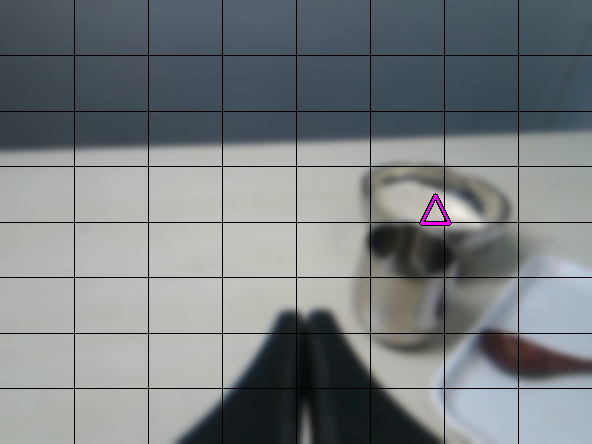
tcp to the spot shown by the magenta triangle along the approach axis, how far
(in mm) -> 293 mm
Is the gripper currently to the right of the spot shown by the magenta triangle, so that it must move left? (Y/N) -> N
